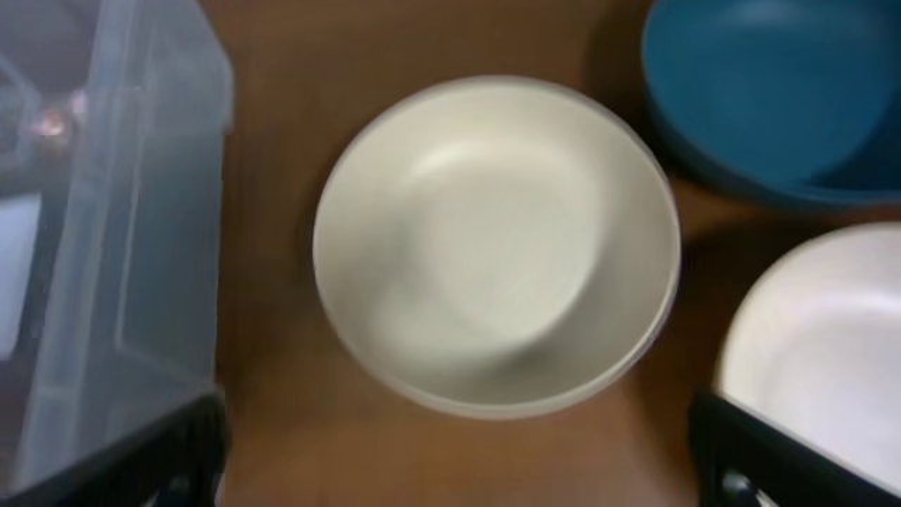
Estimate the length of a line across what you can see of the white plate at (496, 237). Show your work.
Physical span ≈ 19.9 cm
Opposite edges: (314, 247), (677, 247)
Apparent span = 677 - 314 = 363 px
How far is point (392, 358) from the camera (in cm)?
25.2
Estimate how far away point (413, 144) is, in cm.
30.5
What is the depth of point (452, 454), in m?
0.26
